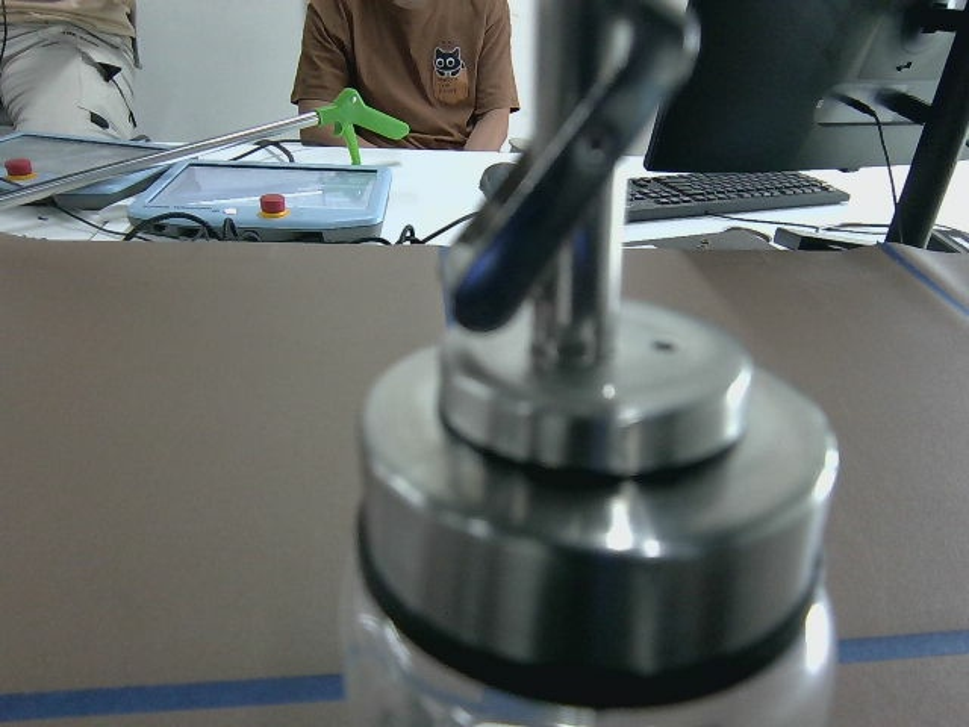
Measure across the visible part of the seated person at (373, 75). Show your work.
Physical size ≈ 48.6 cm
Endpoints: (295, 75), (514, 75)
Apparent size = 514 - 295 = 219 px
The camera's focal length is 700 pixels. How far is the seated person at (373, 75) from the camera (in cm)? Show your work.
Depth = focal length × physical size / apparent size = 700 × 48.6 / 219 = 155.3 cm
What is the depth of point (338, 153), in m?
1.153
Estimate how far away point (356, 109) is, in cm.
103.4
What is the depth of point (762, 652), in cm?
17.8
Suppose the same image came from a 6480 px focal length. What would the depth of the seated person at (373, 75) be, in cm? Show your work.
Depth = focal length × physical size / apparent size = 6480 × 48.6 / 219 = 1438.0 cm
